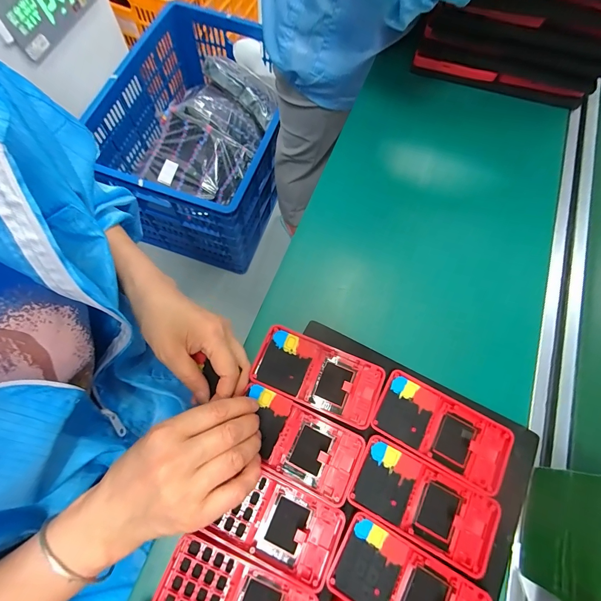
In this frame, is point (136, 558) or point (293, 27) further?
point (293, 27)

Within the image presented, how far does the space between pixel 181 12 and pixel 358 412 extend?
1.41 m

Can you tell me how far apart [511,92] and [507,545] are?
59.2 cm

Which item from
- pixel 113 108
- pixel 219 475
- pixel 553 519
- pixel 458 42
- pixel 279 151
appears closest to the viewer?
pixel 219 475

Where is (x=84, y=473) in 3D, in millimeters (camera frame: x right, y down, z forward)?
(-201, 161, 305)

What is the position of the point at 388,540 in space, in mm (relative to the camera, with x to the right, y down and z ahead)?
(74, 202, 275)

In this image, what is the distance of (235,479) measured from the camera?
9.61 inches

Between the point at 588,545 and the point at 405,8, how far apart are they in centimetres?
49.0

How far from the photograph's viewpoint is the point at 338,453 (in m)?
0.30

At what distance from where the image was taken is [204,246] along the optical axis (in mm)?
1071

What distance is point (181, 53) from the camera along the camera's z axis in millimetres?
1185

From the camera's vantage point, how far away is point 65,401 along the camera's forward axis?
23.9 cm

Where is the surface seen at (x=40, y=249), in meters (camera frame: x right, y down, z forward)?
(-0.158, -0.031, 0.199)

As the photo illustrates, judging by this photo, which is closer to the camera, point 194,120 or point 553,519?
point 553,519

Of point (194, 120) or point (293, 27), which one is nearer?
point (293, 27)

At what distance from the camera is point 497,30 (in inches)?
17.07

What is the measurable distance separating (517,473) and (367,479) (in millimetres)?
142

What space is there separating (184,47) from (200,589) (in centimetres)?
150.2

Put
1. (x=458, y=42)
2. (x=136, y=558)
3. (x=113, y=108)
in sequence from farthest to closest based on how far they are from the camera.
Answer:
(x=113, y=108), (x=458, y=42), (x=136, y=558)

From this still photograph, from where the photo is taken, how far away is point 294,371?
320 millimetres

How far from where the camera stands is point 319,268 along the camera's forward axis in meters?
0.78

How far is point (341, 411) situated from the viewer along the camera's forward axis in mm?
314

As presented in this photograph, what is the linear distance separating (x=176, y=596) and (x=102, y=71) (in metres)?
1.50
